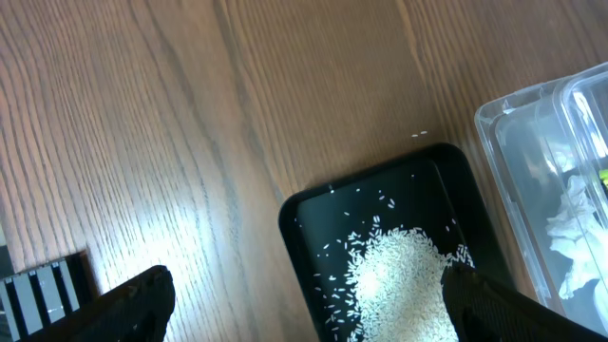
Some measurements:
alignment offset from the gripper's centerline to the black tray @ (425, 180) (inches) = right 5 and down 3
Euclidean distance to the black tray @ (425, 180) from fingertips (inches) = 10
